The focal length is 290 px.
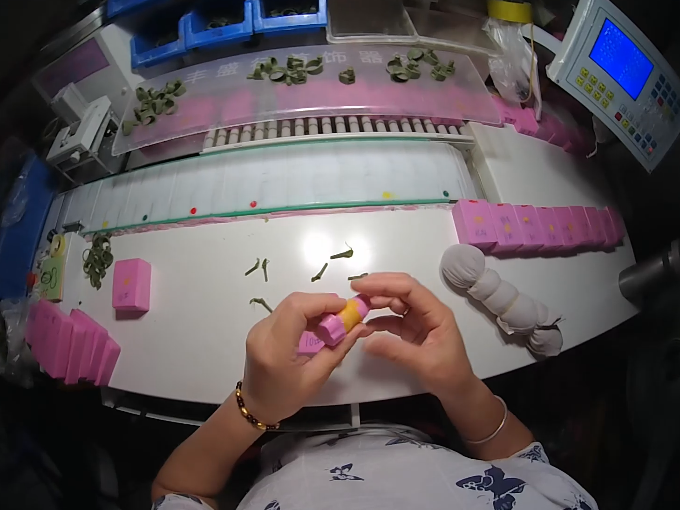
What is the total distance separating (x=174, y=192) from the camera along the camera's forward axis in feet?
1.294

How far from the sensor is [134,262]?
33.1cm

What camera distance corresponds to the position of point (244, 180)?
402 millimetres

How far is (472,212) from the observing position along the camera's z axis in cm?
37.4

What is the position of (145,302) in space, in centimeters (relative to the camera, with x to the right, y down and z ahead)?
(-27.9, 7.0, 33.7)

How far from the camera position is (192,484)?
0.672ft

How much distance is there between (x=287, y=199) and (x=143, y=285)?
247mm

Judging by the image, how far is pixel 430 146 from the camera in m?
0.436

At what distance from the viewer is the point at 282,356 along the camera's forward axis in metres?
0.188

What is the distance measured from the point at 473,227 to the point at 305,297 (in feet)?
0.895

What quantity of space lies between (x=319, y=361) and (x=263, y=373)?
0.046 m

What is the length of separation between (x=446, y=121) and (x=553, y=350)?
421 mm

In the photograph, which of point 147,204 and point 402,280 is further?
point 147,204

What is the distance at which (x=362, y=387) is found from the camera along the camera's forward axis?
0.333 meters

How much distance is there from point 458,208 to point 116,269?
50.9 cm

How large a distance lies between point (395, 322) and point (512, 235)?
0.240 meters

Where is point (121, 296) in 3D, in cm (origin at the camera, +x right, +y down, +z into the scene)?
(-30.4, 6.0, 31.2)

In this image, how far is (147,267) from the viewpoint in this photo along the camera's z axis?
0.349 metres

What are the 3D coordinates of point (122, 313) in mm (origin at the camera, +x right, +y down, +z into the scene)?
(-330, 92, 337)
